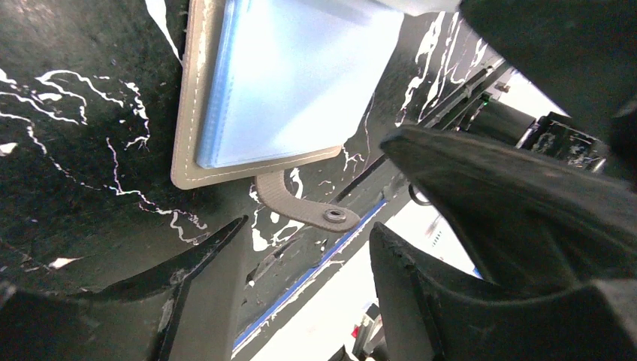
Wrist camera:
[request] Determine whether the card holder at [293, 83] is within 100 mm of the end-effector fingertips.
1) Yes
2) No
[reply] 1)
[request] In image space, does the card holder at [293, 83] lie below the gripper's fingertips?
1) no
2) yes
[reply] 1)
